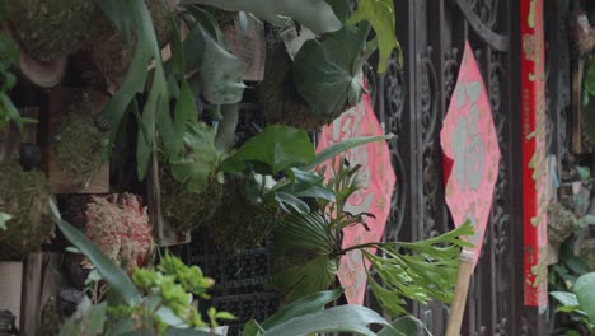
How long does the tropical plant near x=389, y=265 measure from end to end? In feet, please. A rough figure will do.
1 foot
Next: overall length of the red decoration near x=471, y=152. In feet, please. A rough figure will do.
2 feet
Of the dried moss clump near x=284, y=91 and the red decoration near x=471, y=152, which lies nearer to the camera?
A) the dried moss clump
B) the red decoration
A
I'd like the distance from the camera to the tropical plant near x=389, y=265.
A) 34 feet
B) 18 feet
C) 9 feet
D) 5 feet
C
